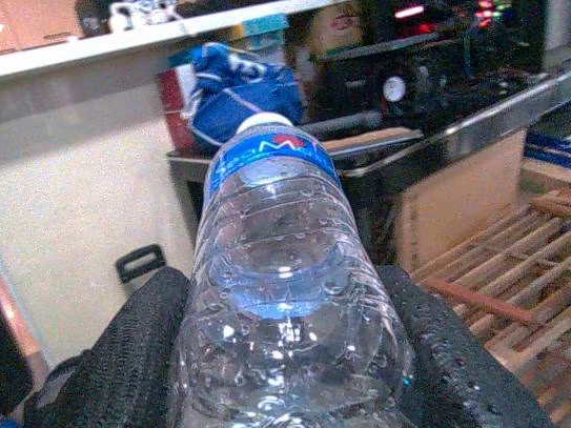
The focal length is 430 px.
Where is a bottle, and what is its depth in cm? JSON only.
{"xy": [293, 367], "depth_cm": 7.1}
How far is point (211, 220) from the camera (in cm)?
11.6
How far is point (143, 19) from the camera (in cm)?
103.5
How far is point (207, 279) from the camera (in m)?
0.09
